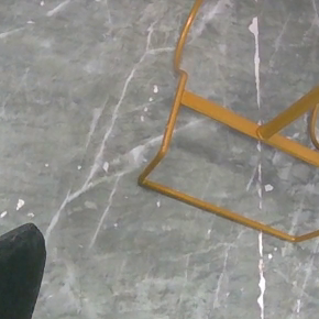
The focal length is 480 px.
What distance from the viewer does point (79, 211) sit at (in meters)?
0.341

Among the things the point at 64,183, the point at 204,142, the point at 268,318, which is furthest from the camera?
the point at 204,142

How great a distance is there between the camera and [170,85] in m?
0.404

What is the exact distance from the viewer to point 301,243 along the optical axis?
40.1 centimetres

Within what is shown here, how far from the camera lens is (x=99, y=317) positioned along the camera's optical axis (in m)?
0.322

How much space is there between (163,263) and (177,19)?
218mm

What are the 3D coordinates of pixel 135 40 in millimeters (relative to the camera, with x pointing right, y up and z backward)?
(-19, 100, -406)

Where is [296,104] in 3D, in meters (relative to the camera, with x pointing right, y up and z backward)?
(0.094, 0.037, -0.319)

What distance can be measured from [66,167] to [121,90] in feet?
0.262

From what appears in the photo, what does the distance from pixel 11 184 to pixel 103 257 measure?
0.264ft

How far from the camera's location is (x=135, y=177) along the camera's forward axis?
0.365m

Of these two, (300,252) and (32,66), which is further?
(300,252)

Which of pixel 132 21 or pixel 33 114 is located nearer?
pixel 33 114

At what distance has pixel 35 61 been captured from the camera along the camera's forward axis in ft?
1.204

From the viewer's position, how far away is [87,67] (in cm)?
38.1

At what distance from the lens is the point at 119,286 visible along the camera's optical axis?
334 mm

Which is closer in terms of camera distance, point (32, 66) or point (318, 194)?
point (32, 66)

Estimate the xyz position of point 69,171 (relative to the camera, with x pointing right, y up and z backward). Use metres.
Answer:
(-0.063, -0.009, -0.349)

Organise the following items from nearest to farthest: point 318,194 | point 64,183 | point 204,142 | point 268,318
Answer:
point 64,183
point 268,318
point 204,142
point 318,194

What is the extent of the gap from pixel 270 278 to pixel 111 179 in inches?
6.00

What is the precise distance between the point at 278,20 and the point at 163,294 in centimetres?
30.0

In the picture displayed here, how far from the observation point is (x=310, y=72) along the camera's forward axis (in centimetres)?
47.3

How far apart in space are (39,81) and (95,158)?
0.230 ft
